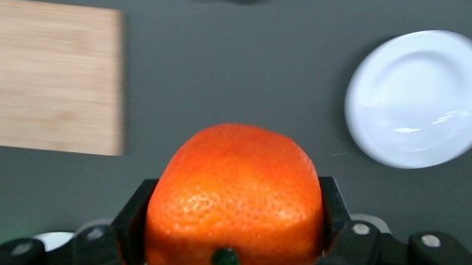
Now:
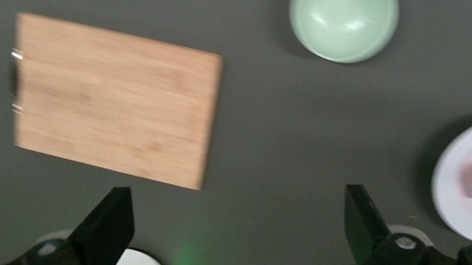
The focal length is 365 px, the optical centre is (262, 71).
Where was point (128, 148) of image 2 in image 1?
[37, 121]
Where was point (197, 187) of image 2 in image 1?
[117, 153]
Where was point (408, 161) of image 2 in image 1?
[324, 95]
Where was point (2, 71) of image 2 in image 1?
out of view
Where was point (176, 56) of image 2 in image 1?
[72, 16]
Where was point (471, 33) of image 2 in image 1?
out of view
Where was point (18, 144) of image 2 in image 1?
out of view
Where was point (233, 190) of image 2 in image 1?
[154, 151]
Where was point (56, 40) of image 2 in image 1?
out of view
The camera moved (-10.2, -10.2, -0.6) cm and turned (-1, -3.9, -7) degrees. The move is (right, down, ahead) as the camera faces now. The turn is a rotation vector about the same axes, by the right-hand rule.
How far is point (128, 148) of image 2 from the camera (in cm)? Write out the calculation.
Same point in image 1: (37, 121)
Lens distortion: small
Corrected for the turn = (37, 121) rotated by (1, 3.9, 7) degrees = (66, 88)
Disparity in x = 66 - 128 = -62 px
Pixels from centre = 66 - 262 = -196 px
Depth = (focal length * move right - pixels from centre * move ahead) / disparity = (365 * (-10.2) - (-196) * (-0.6)) / (-62) = (-3723 - 117.6) / (-62) = -3840.6 / (-62) = 61.9 cm
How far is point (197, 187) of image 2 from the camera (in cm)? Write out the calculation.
Same point in image 1: (117, 153)
Lens distortion: small
Corrected for the turn = (117, 153) rotated by (1, 3.9, 7) degrees = (137, 128)
Disparity in x = 137 - 197 = -60 px
Pixels from centre = 137 - 262 = -125 px
Depth = (focal length * move right - pixels from centre * move ahead) / disparity = (365 * (-10.2) - (-125) * (-0.6)) / (-60) = (-3723 - 75) / (-60) = -3798 / (-60) = 63.3 cm
